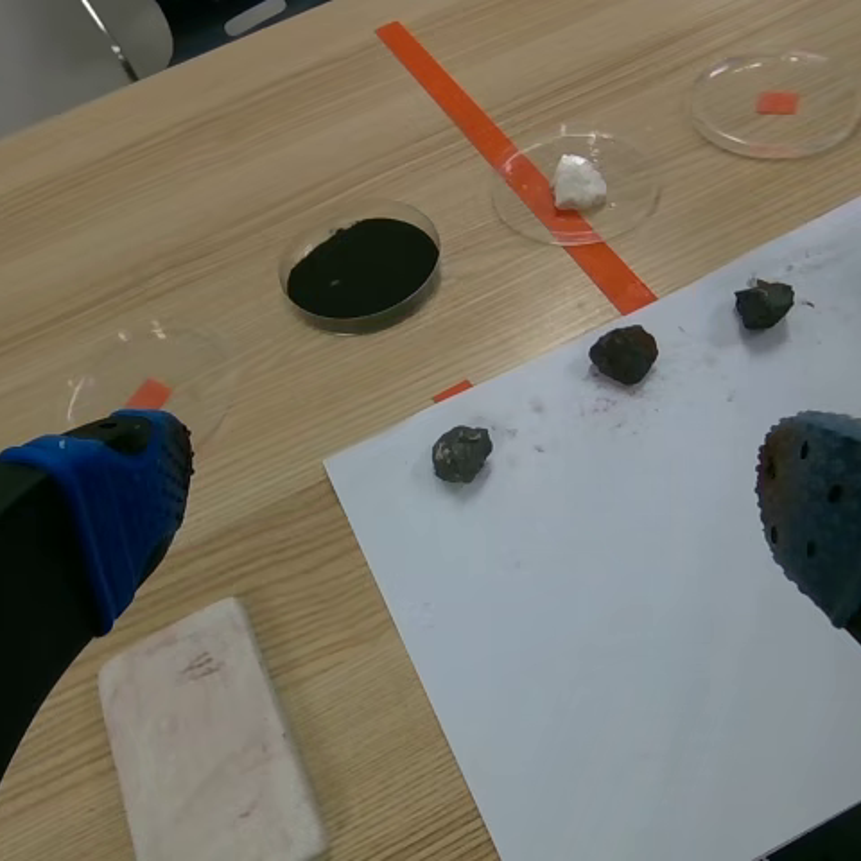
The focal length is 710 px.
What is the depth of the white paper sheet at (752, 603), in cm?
26.5
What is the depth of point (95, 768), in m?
0.270
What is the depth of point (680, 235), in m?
0.364
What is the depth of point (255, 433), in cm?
34.2
